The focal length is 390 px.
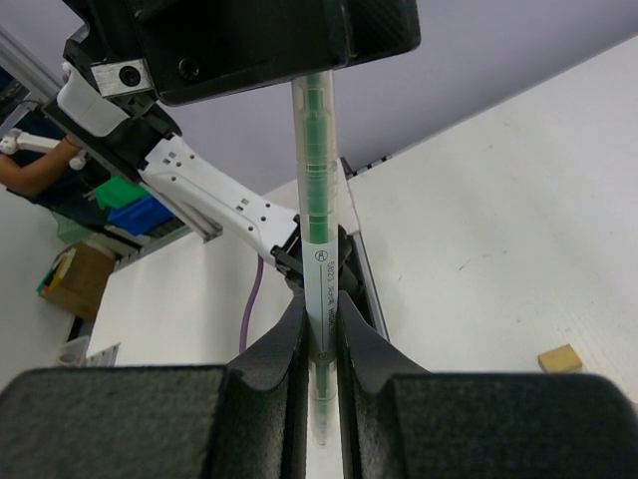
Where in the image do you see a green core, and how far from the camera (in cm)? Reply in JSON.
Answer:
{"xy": [317, 220], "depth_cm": 10.0}

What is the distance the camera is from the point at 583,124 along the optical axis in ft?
1.746

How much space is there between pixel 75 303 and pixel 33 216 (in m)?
0.584

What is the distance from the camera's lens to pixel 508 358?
41.1cm

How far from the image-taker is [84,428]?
0.102ft

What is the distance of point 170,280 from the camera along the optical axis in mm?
767

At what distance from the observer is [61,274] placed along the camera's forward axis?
208.4 centimetres

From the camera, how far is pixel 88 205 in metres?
1.564

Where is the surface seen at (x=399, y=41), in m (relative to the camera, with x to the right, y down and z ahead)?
(0.013, -0.037, 0.070)

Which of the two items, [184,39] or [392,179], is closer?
[184,39]

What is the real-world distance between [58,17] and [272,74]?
61.7 centimetres

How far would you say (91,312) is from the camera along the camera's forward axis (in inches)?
87.33

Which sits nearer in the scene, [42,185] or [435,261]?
[435,261]

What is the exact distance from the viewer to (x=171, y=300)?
0.730 meters

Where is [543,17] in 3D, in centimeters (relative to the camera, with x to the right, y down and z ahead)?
(32.9, -34.6, 58.7)

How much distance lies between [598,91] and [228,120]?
22.02 inches

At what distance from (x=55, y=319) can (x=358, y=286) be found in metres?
2.287
